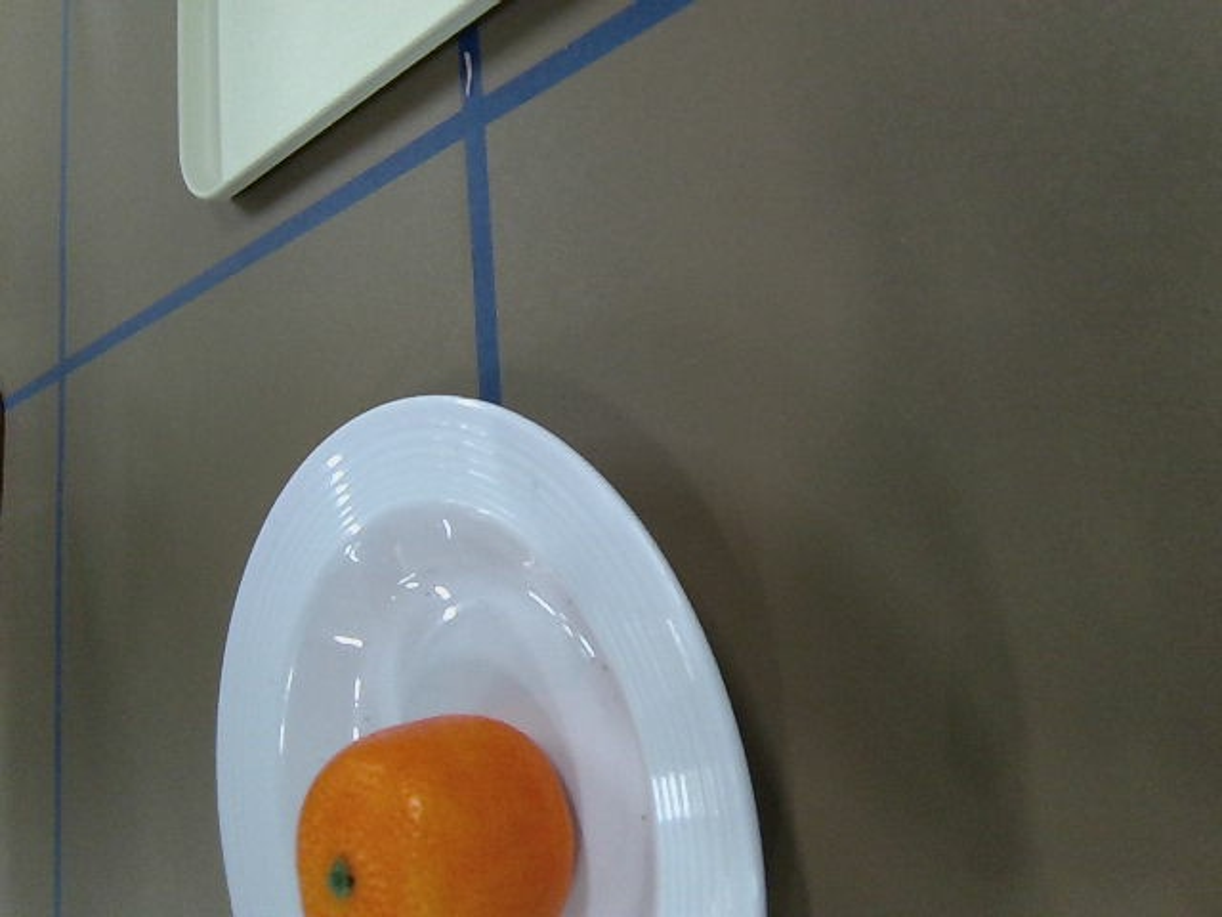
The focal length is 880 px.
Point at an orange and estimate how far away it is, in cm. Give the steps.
Location: (440, 816)
Edge pixels: (300, 815), (569, 815)
Apparent size = 569 - 300 = 269 px
Actual size: about 7.0 cm
Depth = focal length * actual size / apparent size = 880 * 7.0 / 269 = 22.9 cm
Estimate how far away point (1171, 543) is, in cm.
16.0
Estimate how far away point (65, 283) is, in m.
0.56
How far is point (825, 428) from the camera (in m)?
0.21
